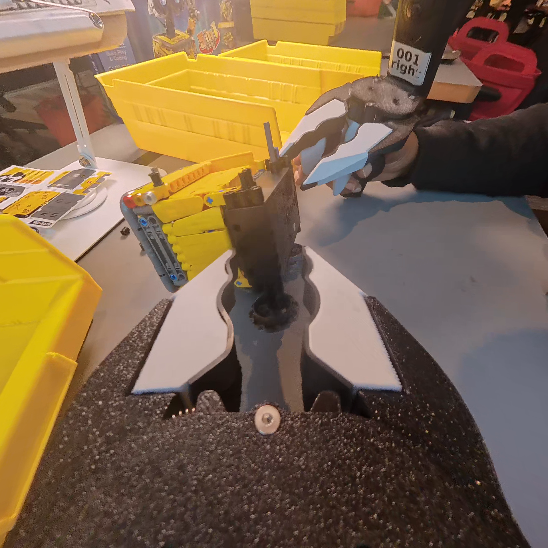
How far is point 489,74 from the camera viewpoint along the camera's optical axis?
28.26 inches

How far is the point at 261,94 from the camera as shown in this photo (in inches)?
17.57

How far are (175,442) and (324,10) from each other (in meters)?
1.084

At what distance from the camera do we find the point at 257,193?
0.118m

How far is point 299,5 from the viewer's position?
71.5 centimetres

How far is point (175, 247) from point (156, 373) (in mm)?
103

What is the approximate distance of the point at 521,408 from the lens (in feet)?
0.567

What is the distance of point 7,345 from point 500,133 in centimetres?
57.2

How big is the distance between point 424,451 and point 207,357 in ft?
0.191

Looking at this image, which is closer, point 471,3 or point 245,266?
point 245,266

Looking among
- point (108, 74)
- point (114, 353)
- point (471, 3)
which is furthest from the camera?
point (108, 74)

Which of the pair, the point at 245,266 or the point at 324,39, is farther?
the point at 324,39

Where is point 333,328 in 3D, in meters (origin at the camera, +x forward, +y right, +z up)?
(0.081, 0.021, -0.019)

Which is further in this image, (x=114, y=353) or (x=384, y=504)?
(x=114, y=353)

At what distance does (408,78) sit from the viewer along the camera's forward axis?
0.752ft

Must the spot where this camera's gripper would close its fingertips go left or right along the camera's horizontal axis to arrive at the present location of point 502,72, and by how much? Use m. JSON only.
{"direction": "right", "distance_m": 0.697}

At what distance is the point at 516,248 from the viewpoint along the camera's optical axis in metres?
0.280

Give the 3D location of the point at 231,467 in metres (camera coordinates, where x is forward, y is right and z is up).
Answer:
(0.045, -0.008, -0.038)

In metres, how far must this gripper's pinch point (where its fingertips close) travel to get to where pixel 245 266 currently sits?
0.021

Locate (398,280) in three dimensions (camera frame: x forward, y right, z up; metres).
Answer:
(0.245, 0.133, -0.007)

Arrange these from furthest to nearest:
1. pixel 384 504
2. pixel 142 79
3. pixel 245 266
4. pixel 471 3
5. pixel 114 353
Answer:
1. pixel 142 79
2. pixel 471 3
3. pixel 245 266
4. pixel 114 353
5. pixel 384 504

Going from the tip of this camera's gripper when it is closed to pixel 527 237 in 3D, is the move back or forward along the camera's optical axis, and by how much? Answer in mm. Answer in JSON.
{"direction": "forward", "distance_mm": 138}

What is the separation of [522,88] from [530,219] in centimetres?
77.3

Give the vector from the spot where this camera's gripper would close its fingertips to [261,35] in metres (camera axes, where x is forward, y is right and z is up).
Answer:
(0.646, -0.044, 0.813)

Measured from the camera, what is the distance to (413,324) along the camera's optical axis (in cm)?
21.4

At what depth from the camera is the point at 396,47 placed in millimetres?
214

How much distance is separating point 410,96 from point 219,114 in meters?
0.224
